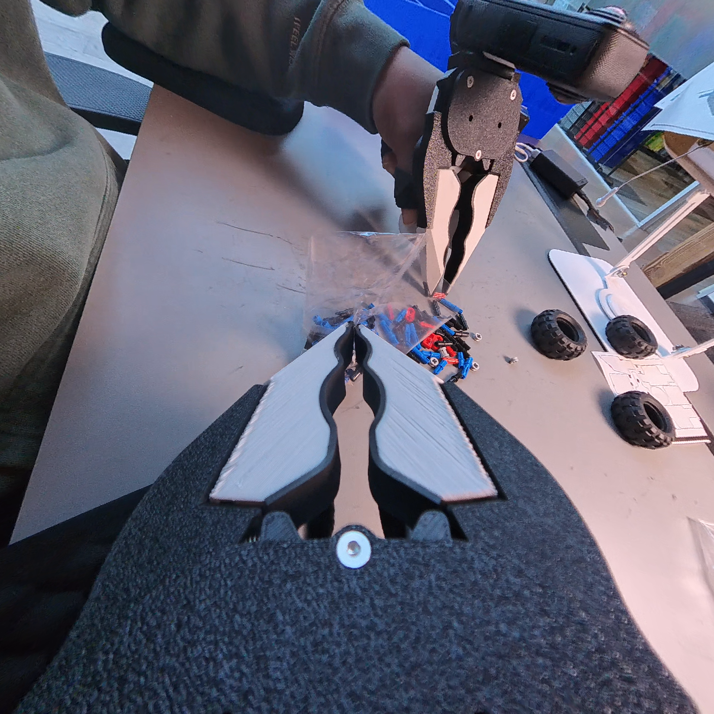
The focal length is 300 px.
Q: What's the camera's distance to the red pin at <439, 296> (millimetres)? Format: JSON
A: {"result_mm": 281}
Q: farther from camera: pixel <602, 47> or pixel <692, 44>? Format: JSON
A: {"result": "pixel <692, 44>"}
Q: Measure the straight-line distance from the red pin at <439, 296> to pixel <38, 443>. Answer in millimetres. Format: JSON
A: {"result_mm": 284}
